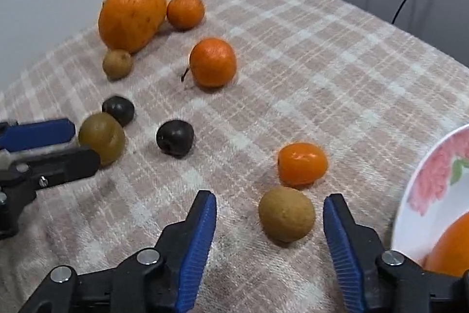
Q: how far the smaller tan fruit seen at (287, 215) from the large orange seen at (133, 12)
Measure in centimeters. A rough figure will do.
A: 20 centimetres.
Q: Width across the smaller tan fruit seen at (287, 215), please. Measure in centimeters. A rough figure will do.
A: 3 centimetres.
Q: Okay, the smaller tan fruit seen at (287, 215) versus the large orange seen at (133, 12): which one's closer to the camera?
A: The smaller tan fruit.
